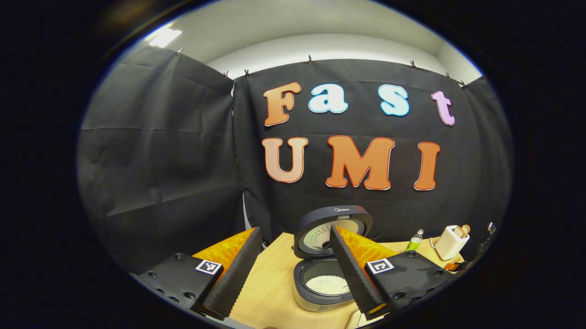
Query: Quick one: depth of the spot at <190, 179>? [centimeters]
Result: 65.3 centimeters.
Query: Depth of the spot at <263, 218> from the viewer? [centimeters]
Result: 110.5 centimeters.
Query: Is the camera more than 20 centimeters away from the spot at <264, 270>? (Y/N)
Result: Y.
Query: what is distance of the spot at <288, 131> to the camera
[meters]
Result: 0.869 meters.
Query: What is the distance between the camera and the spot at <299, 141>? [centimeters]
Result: 83.9 centimeters.
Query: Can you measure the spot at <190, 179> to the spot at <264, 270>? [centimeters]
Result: 64.5 centimeters.
